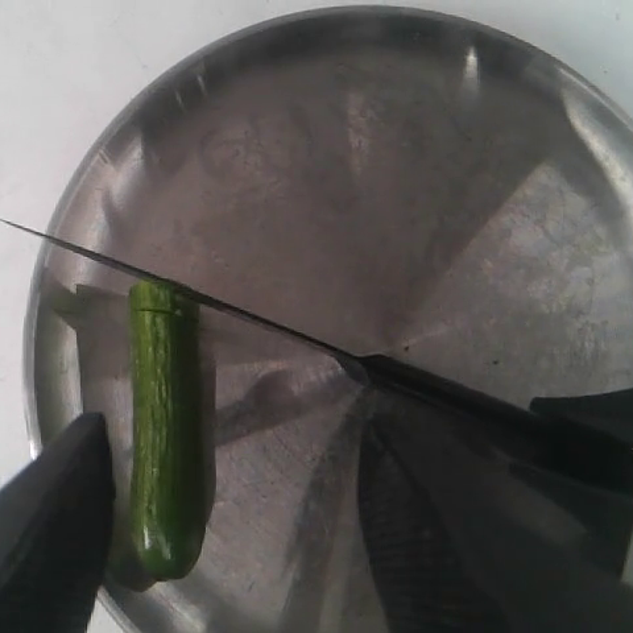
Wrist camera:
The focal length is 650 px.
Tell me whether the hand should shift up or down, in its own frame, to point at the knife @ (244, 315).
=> Down.
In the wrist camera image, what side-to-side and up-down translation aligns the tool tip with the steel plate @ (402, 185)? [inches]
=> Right: 2.7 inches, up: 0.7 inches.
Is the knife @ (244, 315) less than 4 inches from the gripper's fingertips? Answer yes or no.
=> No.
